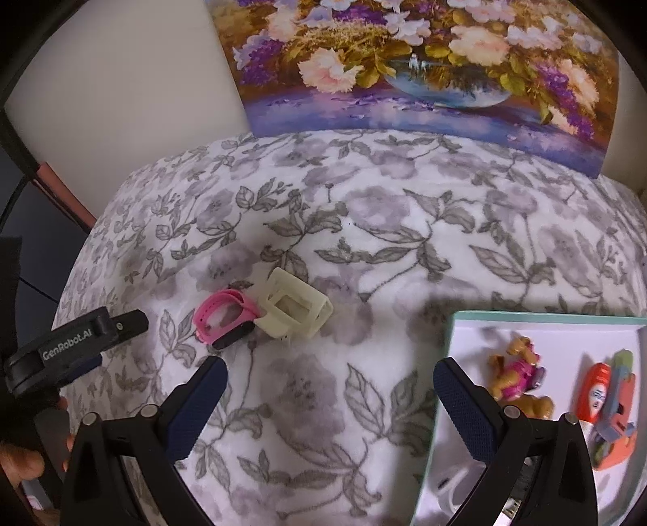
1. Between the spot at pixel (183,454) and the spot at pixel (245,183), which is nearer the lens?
spot at pixel (183,454)
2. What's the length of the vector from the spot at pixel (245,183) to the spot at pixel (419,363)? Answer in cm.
29.9
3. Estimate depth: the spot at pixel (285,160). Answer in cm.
30.7
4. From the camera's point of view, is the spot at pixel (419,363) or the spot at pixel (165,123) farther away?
spot at pixel (165,123)
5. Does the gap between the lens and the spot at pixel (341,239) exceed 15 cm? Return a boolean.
true
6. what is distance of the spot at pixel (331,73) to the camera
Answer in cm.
24.4
